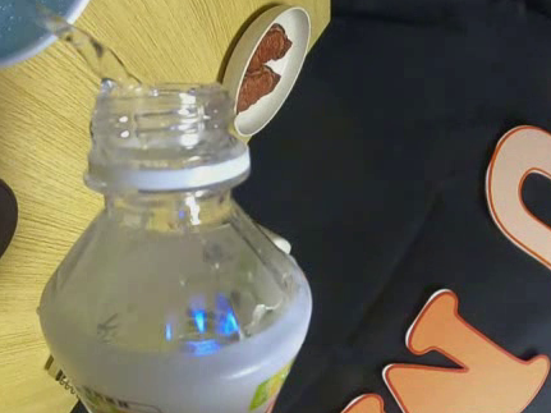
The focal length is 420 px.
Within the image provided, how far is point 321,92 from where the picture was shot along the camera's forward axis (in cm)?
73.1

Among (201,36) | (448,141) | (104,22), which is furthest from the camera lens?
(448,141)

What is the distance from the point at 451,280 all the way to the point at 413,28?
0.576 meters

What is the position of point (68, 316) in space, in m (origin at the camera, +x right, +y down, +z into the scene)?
(-0.040, 0.024, 0.072)

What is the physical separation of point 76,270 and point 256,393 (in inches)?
1.86

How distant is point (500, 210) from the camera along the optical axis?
2.136ft

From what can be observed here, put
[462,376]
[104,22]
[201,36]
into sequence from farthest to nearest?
[462,376] > [201,36] > [104,22]

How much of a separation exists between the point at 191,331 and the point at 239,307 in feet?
0.035

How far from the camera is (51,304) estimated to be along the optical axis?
0.075 meters

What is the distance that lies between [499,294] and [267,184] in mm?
438

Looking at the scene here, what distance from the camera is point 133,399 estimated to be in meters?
0.069

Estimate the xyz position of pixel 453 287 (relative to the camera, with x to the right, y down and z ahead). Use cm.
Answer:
(28.8, 13.6, 61.6)

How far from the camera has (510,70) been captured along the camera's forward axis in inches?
29.16

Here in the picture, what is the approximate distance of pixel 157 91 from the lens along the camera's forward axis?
0.233ft

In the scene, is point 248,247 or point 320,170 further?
point 320,170

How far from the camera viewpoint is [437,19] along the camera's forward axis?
78.6 cm

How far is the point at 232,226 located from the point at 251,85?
19.74 inches

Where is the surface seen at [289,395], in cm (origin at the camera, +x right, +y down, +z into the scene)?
(3.3, 32.4, 57.6)

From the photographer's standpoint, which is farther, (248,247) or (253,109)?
(253,109)

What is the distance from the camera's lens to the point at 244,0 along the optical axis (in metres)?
0.464

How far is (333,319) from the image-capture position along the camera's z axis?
0.609m

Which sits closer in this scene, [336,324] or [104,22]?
[104,22]

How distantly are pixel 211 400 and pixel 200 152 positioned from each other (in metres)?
0.054
